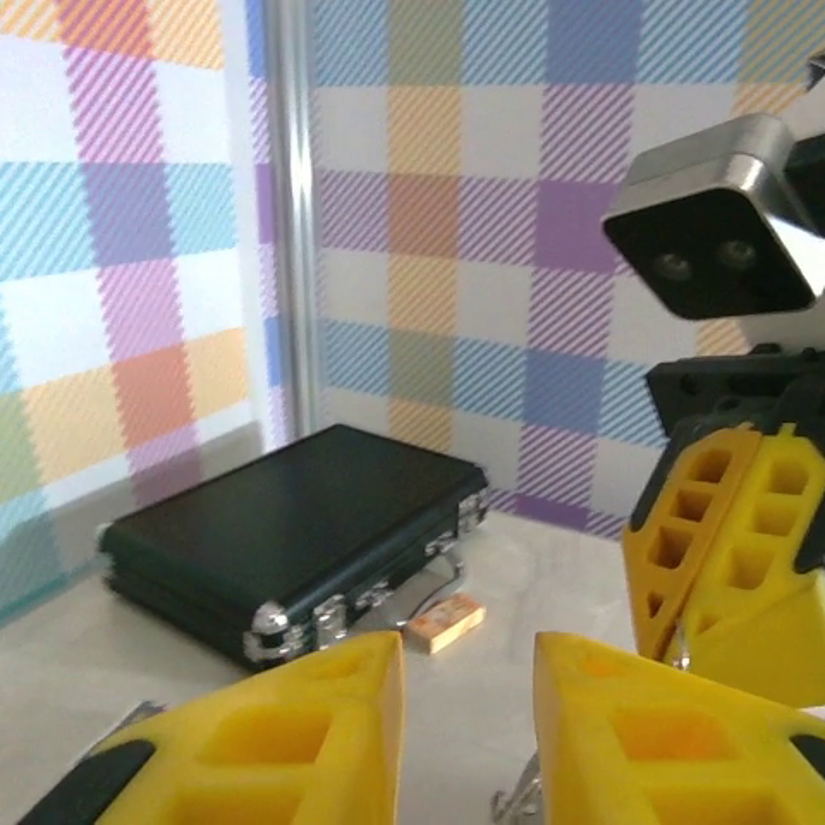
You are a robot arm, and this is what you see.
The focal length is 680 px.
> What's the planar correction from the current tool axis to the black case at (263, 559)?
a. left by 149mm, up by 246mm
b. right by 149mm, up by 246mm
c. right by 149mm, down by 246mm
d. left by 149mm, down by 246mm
d
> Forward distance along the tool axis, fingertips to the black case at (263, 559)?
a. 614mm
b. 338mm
b
